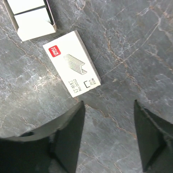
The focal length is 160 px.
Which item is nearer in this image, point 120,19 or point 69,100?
point 120,19

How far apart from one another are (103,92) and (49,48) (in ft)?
0.232

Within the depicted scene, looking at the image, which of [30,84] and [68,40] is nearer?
[68,40]

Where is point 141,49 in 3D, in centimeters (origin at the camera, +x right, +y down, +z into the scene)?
(5.6, -3.8, 15.2)

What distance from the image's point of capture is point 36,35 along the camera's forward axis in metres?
0.139

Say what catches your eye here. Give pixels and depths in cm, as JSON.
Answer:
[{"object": "staple box", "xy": [71, 63], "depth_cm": 14.2}]

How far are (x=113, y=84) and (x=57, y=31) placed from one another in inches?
2.96

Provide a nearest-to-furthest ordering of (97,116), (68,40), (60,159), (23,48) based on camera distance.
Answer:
(60,159) → (68,40) → (23,48) → (97,116)

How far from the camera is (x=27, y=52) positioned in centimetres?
15.7

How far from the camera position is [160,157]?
6.6 cm

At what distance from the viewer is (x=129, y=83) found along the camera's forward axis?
0.164m

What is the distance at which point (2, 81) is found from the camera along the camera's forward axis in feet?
0.551

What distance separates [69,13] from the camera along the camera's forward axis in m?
0.144

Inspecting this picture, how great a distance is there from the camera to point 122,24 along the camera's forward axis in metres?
0.145

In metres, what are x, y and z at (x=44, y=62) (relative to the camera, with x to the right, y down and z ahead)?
(-0.040, -0.023, 0.160)

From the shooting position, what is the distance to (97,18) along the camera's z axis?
0.474 feet

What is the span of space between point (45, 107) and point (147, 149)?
11.9cm

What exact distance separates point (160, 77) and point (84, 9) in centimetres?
10.3
